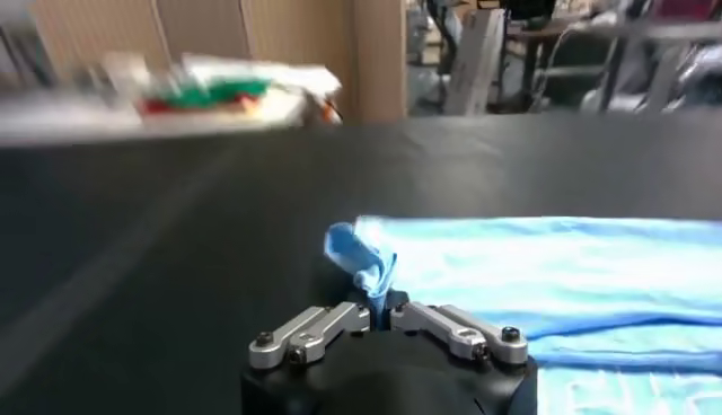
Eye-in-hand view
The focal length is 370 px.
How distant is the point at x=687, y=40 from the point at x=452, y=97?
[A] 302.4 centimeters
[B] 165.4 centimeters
B
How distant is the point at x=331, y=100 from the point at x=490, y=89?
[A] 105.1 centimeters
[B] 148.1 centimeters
B
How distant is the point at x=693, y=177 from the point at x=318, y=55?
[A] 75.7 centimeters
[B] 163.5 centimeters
B
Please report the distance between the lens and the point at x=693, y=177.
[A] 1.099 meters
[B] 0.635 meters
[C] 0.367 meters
C
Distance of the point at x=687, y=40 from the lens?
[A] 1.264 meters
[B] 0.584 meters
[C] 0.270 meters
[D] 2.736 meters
A
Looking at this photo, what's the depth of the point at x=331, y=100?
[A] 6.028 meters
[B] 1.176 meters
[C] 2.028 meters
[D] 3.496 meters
B
